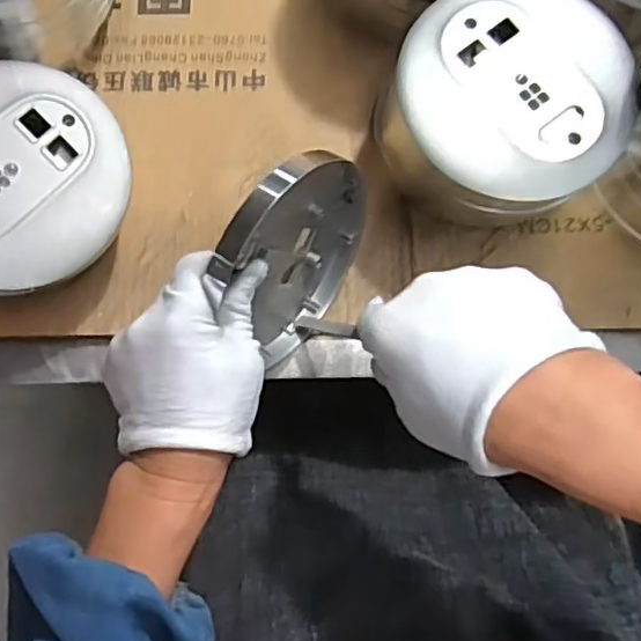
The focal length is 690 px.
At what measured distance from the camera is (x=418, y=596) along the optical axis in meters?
0.45

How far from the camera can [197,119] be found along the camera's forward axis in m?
0.46

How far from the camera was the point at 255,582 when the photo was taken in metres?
0.45

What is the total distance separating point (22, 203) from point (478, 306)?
25.3 centimetres

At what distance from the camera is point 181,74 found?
461mm

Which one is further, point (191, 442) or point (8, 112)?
point (8, 112)

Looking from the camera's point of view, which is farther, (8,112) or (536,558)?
(536,558)

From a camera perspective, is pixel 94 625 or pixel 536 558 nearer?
pixel 94 625

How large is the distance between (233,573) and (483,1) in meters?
0.38

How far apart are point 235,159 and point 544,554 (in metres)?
0.33

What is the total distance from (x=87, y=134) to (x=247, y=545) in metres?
0.28

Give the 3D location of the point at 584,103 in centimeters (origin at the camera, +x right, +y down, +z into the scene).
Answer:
(14.4, -12.0, 38.2)

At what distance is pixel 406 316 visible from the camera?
30.3 cm

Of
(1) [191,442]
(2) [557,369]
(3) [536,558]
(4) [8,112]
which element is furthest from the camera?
(3) [536,558]

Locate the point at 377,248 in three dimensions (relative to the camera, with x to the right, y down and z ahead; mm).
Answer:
(37, -49, 461)

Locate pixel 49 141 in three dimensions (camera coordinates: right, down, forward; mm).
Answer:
(-157, -103, 375)

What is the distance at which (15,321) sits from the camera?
16.79 inches

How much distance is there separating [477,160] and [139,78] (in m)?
0.24

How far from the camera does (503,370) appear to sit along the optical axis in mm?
277

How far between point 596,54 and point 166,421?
1.009 ft

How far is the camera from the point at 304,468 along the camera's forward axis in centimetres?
52.5

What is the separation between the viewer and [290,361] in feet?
1.50

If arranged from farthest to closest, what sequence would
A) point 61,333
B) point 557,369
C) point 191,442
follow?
point 61,333
point 191,442
point 557,369
